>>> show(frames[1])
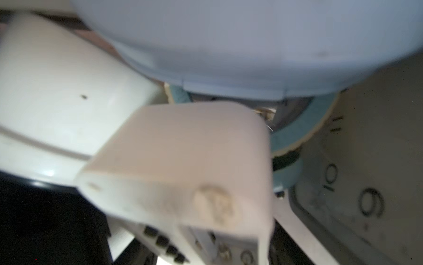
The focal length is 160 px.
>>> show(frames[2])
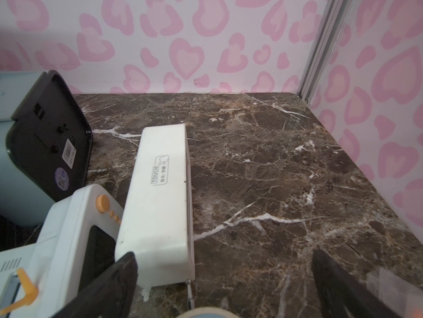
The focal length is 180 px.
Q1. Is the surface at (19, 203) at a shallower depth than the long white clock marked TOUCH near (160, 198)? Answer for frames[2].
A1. No

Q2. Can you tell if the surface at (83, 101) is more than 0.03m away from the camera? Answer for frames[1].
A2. Yes

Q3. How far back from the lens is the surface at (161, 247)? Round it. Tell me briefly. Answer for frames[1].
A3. About 0.06m.

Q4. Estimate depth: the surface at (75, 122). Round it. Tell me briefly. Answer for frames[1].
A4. Around 0.06m.

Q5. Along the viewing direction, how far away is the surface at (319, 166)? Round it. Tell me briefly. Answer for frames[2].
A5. Depth: 0.26m.

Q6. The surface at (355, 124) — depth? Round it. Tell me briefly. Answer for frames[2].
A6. 0.33m.

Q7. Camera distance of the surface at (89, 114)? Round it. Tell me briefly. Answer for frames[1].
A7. Looks like 0.06m.

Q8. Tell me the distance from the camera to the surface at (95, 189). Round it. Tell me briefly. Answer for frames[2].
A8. Estimated at 0.16m.

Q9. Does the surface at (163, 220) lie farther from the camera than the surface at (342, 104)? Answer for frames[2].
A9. No

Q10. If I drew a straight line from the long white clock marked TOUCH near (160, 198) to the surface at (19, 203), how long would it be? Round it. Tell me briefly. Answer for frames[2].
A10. About 0.13m apart.

